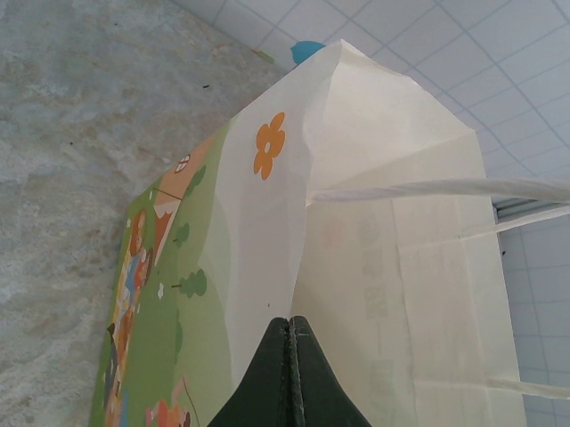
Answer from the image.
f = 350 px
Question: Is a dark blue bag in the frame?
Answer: Nope.

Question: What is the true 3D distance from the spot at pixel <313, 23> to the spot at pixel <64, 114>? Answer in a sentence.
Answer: It comes to 0.327 m.

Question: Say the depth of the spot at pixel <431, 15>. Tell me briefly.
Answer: Estimated at 0.438 m.

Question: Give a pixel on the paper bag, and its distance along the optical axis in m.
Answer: <393, 266>, 0.213 m

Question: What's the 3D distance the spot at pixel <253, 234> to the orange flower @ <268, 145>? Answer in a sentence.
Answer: They're about 0.031 m apart.

